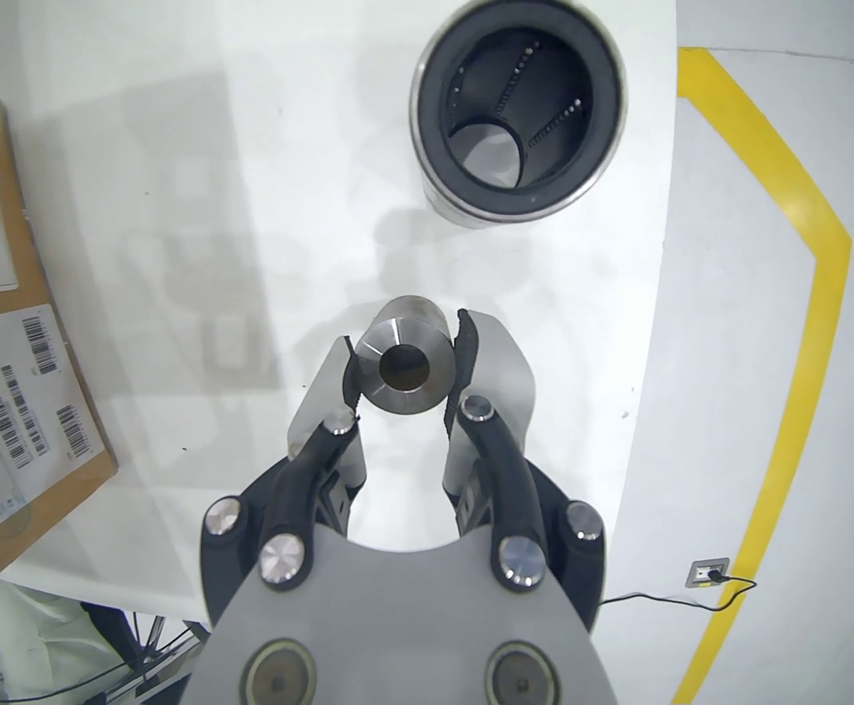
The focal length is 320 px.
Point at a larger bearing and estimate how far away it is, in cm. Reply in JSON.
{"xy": [518, 108], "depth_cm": 10.7}
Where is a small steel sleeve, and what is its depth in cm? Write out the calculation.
Location: (407, 362)
Endpoints: (356, 357), (453, 352)
Apparent size = sqrt((453 - 356)^2 + (357 - 352)^2) = 97 px
Actual size: about 3.3 cm
Depth = focal length * actual size / apparent size = 320 * 3.3 / 97 = 10.9 cm
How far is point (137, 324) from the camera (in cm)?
17.5
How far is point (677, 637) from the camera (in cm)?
98.7
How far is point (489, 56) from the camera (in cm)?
7.7
